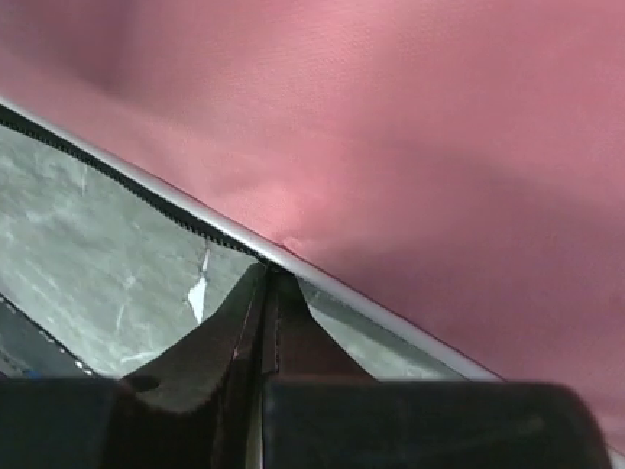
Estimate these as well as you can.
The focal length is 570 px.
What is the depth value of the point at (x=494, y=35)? 8.8 cm
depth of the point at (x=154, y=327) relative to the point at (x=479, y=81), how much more 12.0 cm
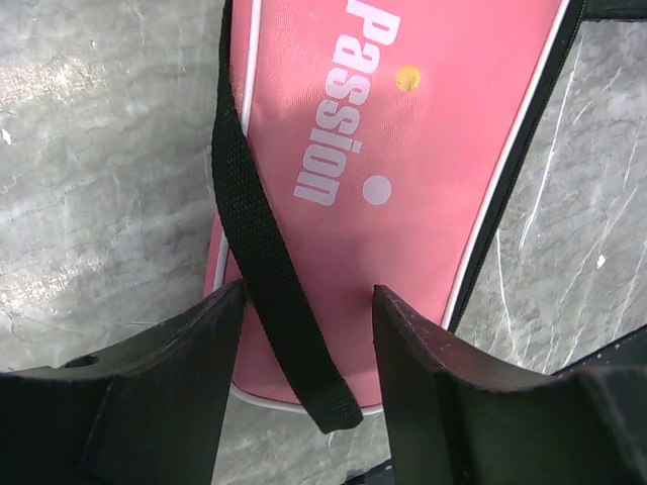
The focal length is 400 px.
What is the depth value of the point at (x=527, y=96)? 15.6 cm
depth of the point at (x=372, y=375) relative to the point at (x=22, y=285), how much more 3.1 cm
